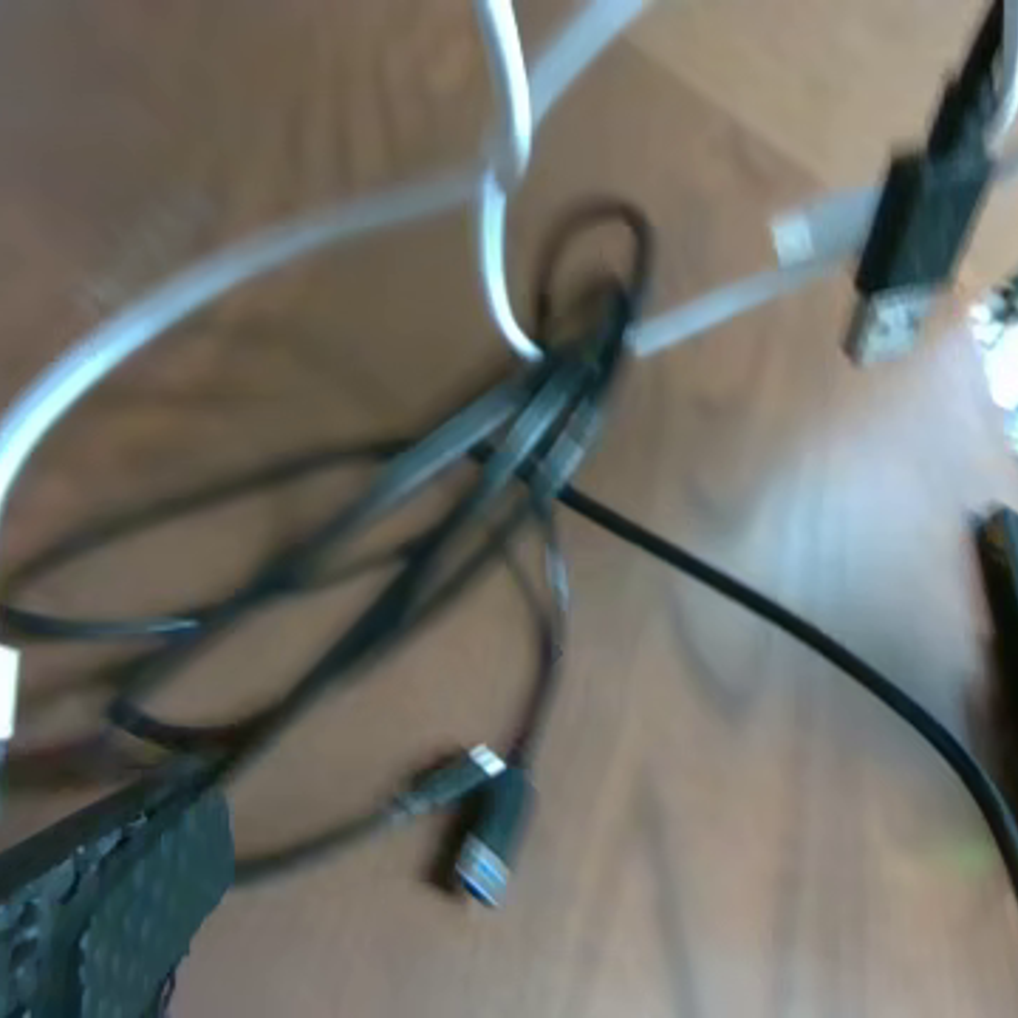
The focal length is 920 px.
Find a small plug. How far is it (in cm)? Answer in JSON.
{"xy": [501, 807], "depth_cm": 26.7}
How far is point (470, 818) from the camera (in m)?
0.26
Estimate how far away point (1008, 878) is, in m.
0.38
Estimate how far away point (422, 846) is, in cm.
25.0
